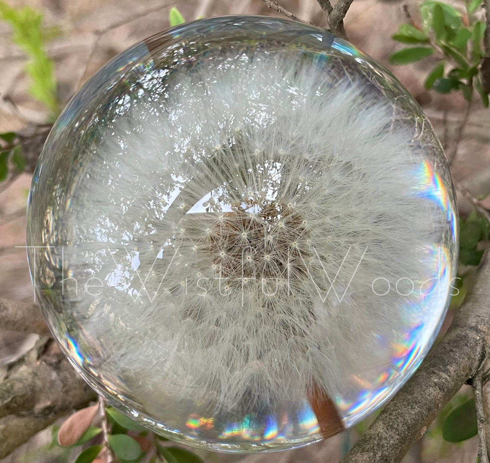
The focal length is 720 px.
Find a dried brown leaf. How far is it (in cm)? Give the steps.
Pixel: (76, 425)
Opposite edges: (59, 444), (95, 405)
Apparent size = √((95 - 59)² + (444 - 405)²) = 53 px
Actual size ≈ 1.1 cm
Distance = focal length · actual size / apparent size = 720 · 1.1 / 53 = 14.9 cm
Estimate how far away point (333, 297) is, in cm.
11.7
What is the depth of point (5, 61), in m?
0.231
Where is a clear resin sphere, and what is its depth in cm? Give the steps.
Pixel: (245, 234)
Opposite edges: (159, 34), (330, 433)
Apparent size = √((330 - 159)² + (433 - 34)²) = 434 px
Actual size ≈ 7.2 cm
Distance = focal length · actual size / apparent size = 720 · 7.2 / 434 = 11.9 cm
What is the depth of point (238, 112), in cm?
11.8
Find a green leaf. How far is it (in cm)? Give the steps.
Pixel: (410, 55)
Opposite edges: (389, 60), (433, 49)
Apparent size = √((433 - 389)² + (60 - 49)²) = 45 px
Actual size ≈ 1.1 cm
Distance = focal length · actual size / apparent size = 720 · 1.1 / 45 = 17.6 cm
